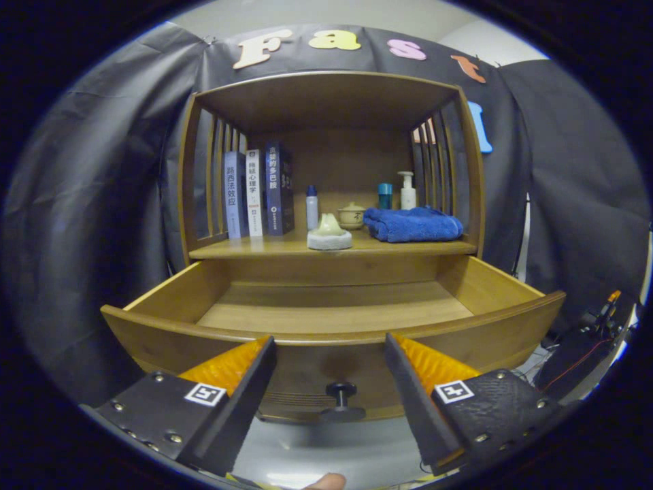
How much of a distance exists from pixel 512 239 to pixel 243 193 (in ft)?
3.67

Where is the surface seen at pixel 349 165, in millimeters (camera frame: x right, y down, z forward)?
(72, -290, 661)

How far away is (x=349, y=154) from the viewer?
0.65 meters

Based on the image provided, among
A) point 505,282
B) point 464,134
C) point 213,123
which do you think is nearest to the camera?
point 505,282

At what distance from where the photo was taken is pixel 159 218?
2.068 ft

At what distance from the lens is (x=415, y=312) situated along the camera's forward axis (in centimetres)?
36.0

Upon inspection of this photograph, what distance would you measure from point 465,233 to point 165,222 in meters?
0.92

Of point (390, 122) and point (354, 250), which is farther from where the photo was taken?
point (390, 122)

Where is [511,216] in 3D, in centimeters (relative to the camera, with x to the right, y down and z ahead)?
(83.6, -16.4, 74.2)

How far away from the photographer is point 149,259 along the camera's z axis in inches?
23.66

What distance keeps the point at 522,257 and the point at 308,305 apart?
3.668 feet

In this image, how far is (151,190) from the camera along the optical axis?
0.60 metres

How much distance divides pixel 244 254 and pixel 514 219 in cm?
108.6

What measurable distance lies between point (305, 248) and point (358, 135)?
510 mm

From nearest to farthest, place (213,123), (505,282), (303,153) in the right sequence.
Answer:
(505,282)
(213,123)
(303,153)

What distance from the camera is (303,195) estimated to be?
0.68 meters

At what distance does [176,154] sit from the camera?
2.049 feet

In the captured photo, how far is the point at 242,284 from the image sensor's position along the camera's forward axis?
501 millimetres

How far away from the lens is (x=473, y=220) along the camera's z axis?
13.56 inches

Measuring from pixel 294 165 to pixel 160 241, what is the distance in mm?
556

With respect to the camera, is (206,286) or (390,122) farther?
(390,122)

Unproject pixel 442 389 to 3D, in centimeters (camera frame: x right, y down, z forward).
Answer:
(4.6, 6.5, 6.1)
